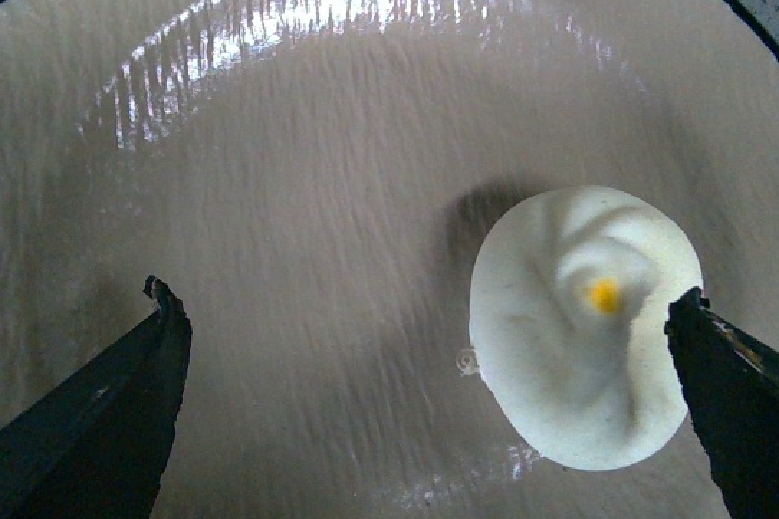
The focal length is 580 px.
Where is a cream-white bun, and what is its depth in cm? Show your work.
Pixel: (579, 273)
Endpoints: (564, 465), (598, 187)
Size in the image = √((598 − 564)² + (465 − 187)²) = 280 px
Physical size ≈ 5.9 cm
Distance = focal length × physical size ÷ size in the image = 580 × 5.9 ÷ 280 = 12.2 cm
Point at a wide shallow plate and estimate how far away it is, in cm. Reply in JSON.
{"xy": [276, 91], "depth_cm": 15.0}
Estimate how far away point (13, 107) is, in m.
0.122
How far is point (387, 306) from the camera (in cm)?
13.9
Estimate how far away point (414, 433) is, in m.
0.130
